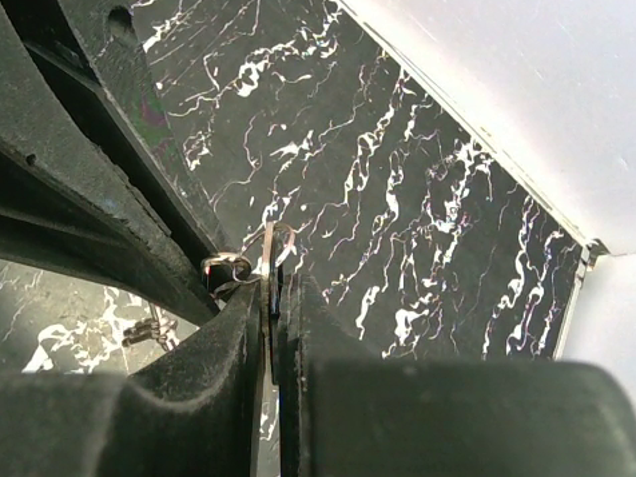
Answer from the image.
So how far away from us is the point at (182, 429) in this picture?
~0.049 m
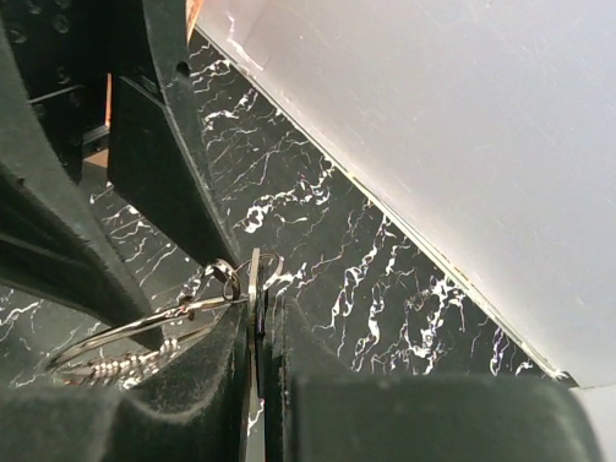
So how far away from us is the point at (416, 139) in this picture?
~0.693 m
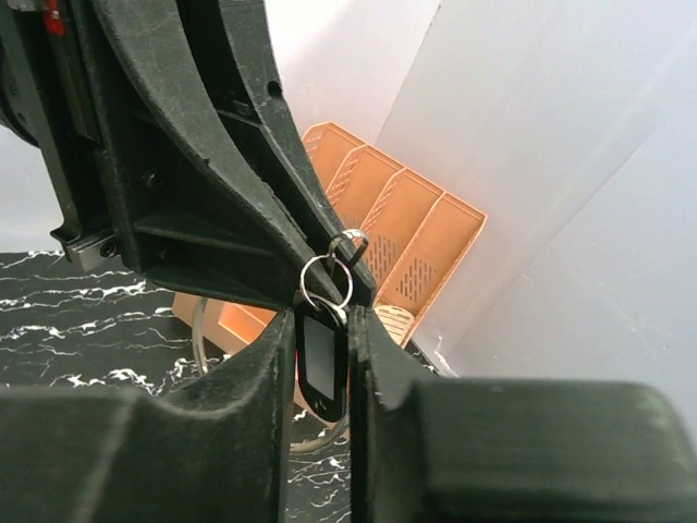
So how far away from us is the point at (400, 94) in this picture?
~0.852 m
